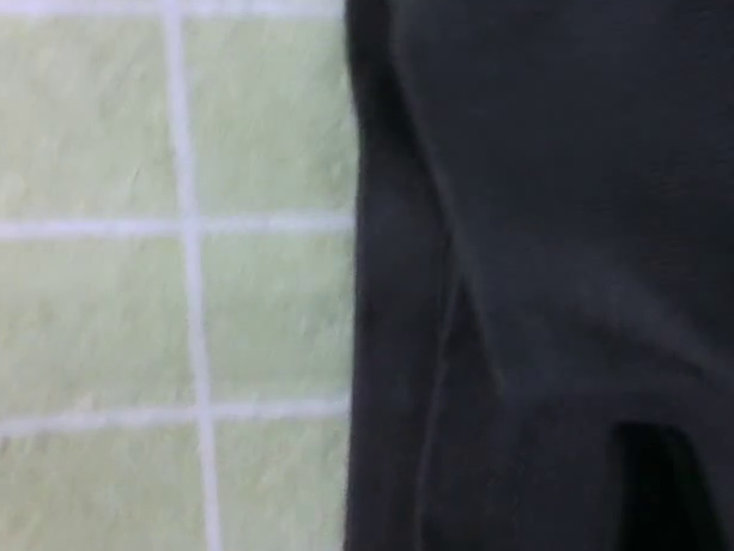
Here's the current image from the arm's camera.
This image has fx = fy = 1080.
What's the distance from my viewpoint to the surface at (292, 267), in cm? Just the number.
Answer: 19.7
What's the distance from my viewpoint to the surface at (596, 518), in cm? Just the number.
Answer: 22.8
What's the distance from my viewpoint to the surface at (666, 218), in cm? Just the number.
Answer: 19.7
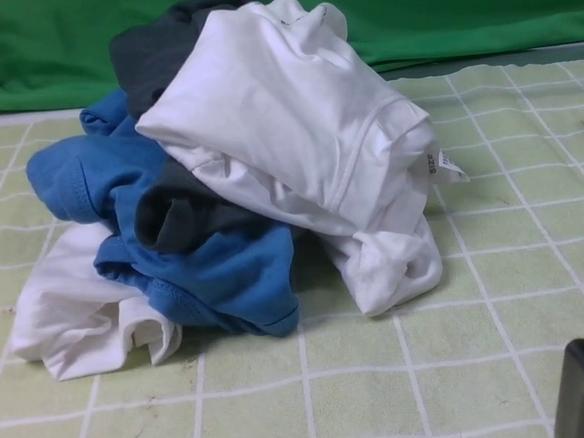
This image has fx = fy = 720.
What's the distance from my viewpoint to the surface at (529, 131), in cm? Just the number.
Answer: 49.3
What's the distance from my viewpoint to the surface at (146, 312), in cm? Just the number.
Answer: 32.9
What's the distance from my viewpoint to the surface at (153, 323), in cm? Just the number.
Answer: 33.2
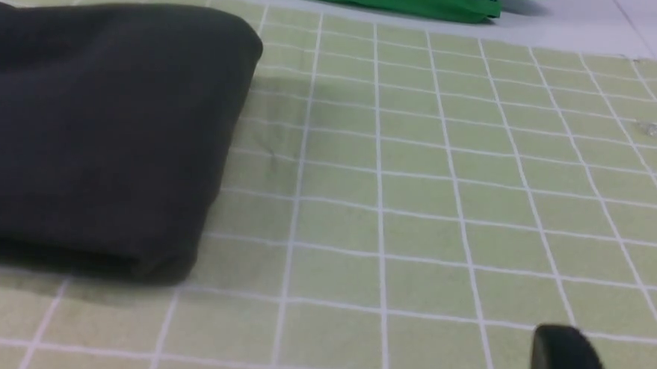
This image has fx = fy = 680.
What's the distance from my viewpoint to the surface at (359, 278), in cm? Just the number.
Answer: 33.8
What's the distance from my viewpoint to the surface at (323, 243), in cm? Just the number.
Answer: 35.6
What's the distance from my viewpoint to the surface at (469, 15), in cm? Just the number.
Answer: 63.4
